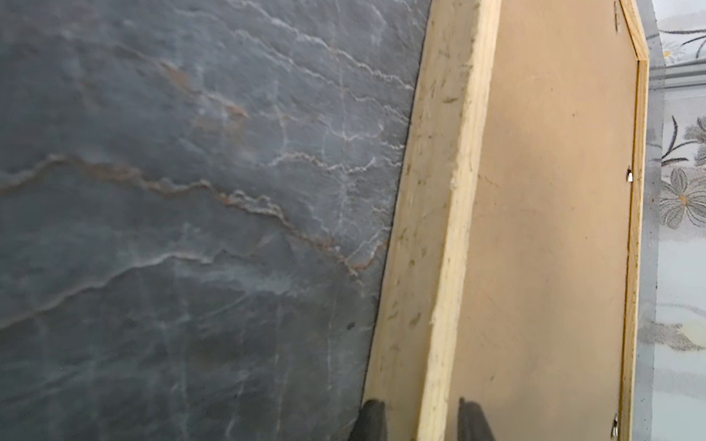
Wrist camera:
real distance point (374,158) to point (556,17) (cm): 14.2
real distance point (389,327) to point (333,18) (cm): 7.8
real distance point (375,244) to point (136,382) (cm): 6.3
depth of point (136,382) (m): 0.085
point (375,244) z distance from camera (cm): 12.6
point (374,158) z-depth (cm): 12.4
